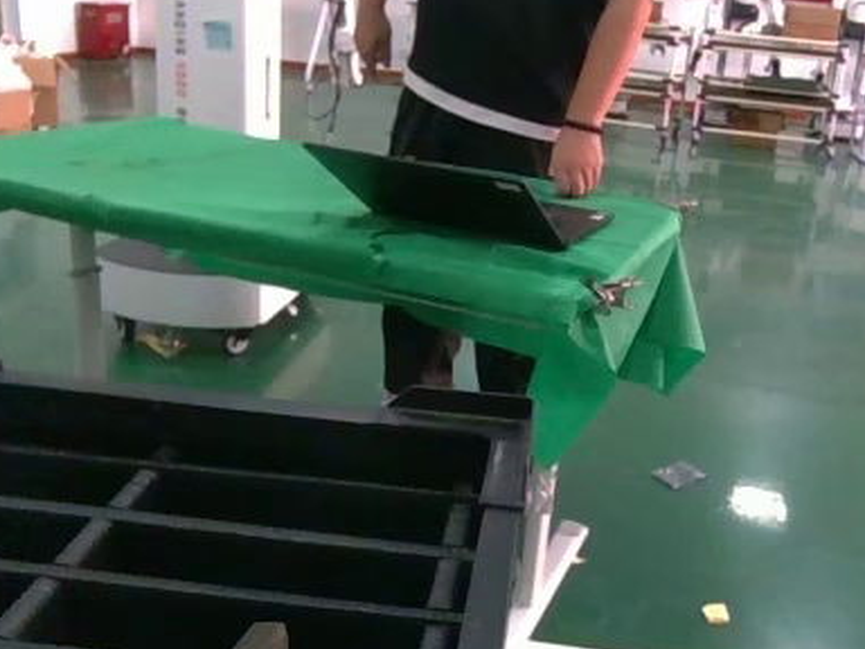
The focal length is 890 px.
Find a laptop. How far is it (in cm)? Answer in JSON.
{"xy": [471, 201], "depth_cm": 112.5}
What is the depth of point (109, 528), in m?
0.347
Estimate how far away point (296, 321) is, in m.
2.709
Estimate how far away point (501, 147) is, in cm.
147.7
